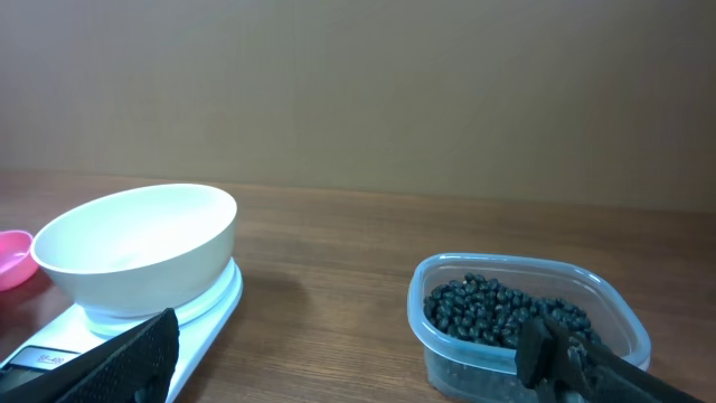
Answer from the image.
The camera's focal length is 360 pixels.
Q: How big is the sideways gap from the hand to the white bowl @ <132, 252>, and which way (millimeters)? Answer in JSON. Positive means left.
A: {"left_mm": 240}
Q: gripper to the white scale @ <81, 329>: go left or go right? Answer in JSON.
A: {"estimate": "left"}
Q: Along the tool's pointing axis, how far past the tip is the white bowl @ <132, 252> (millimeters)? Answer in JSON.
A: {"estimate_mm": 255}
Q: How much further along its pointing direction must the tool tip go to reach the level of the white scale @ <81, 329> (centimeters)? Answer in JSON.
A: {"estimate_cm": 16.7}
